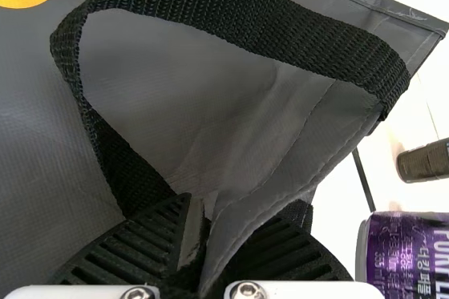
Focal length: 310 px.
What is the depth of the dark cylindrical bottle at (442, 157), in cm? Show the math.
Real size ~ 6.1 cm
Edge pixels: (439, 140), (446, 177)
Size in pixels = sqrt((446 - 439)**2 + (177 - 140)**2) = 38 px
Depth = focal length * real size / size in pixels = 310 * 6.1 / 38 = 49.8 cm
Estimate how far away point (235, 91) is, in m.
0.230
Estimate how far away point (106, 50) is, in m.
0.204
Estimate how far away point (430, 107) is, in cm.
67.9
